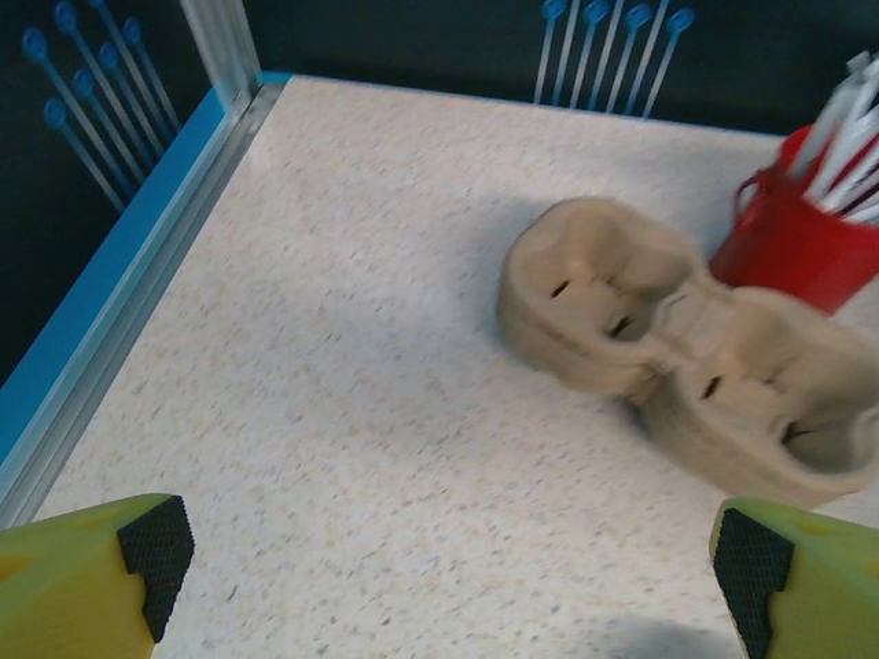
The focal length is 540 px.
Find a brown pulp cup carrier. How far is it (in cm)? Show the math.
Position in the image: (687, 345)
Opposite edges: (652, 438), (734, 289)
Apparent size = √((734 - 652)² + (438 - 289)²) = 170 px
Actual size ≈ 9.8 cm
Depth = focal length · actual size / apparent size = 540 · 9.8 / 170 = 31.1 cm
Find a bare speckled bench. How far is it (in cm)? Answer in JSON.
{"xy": [345, 413], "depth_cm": 35.2}
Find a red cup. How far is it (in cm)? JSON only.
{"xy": [790, 240], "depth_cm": 32.4}
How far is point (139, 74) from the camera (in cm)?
45.3
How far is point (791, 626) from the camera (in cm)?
7.3
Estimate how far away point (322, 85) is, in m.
0.551
